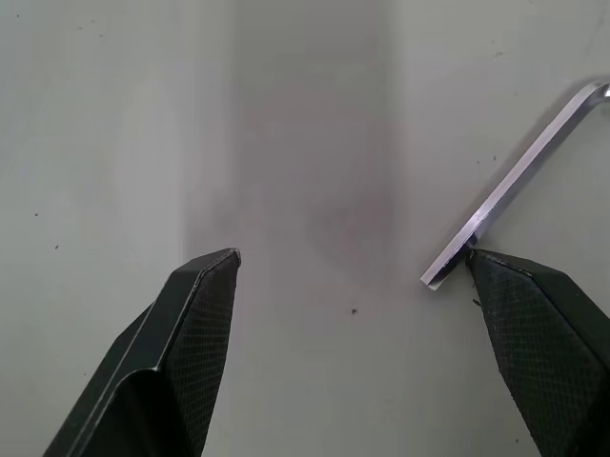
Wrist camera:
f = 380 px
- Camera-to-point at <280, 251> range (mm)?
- It's 113 millimetres away.
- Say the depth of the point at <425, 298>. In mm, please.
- Maybe 104 millimetres.
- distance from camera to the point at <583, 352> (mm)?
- The depth is 59 millimetres.
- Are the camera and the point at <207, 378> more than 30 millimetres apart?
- Yes
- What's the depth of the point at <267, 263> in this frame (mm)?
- Roughly 114 millimetres.
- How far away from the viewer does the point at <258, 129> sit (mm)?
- 115 millimetres, roughly.
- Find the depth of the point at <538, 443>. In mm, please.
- 71 millimetres, roughly.
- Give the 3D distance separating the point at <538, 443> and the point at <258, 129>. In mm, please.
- About 102 millimetres apart.
